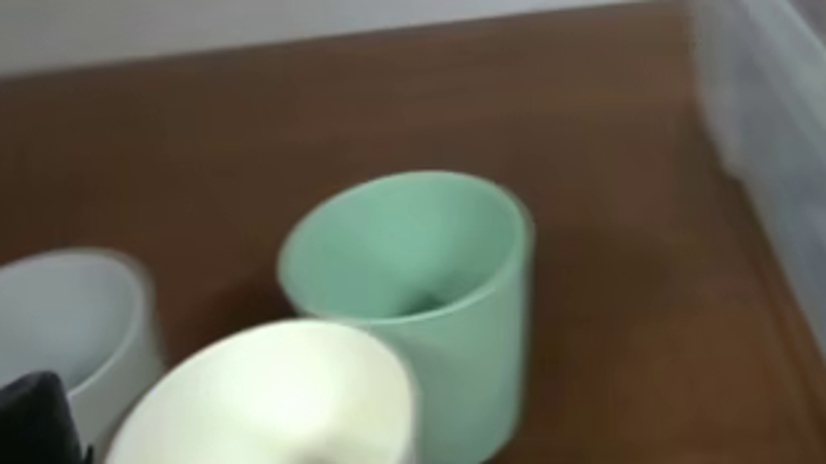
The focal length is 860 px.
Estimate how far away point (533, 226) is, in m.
0.41
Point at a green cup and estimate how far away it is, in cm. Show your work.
Position in the image: (403, 263)
Edges: (355, 187), (521, 401)
Size in the image = sqrt((521 - 355)**2 + (401 - 187)**2) = 271 px
Actual size ~ 9.4 cm
Distance = focal length * actual size / size in the image = 860 * 9.4 / 271 = 29.8 cm
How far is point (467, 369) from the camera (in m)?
0.27
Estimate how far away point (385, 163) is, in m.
0.48
